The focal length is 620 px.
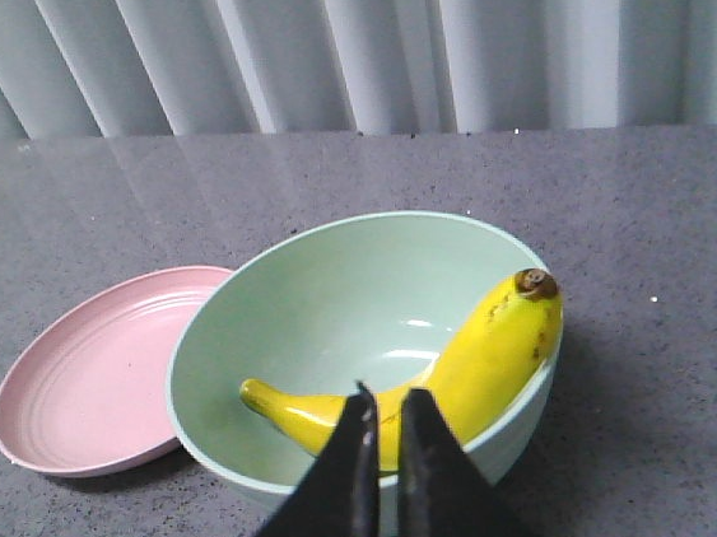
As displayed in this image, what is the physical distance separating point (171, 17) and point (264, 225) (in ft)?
1.053

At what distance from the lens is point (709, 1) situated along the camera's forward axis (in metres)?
0.522

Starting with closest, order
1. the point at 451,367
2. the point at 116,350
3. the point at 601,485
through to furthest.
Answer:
the point at 451,367 → the point at 601,485 → the point at 116,350

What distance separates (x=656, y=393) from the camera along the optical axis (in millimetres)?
348

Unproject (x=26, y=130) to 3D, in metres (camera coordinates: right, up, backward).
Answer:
(-0.513, 0.213, -0.986)

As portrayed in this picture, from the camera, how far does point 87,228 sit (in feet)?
2.289

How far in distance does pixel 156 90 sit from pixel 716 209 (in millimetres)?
672

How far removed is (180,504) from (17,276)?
39.0 cm

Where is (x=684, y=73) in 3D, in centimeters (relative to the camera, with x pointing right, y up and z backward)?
(30.0, 18.0, -57.1)

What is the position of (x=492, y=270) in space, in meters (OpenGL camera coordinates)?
(0.075, -0.001, -0.348)

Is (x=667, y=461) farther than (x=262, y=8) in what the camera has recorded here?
No

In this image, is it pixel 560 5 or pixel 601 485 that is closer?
pixel 601 485

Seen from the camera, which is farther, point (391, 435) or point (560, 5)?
point (560, 5)

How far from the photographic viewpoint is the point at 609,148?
57.2 cm

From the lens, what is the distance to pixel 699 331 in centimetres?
37.6

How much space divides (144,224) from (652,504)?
1.801ft

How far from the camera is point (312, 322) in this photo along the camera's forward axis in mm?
397

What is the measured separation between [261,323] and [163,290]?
0.173 metres

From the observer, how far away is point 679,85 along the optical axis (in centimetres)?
57.9

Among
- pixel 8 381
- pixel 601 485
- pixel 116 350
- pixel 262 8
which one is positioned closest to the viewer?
pixel 601 485

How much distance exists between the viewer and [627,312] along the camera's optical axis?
0.403 meters

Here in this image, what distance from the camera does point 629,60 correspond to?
1.833 ft

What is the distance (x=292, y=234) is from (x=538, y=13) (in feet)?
1.016
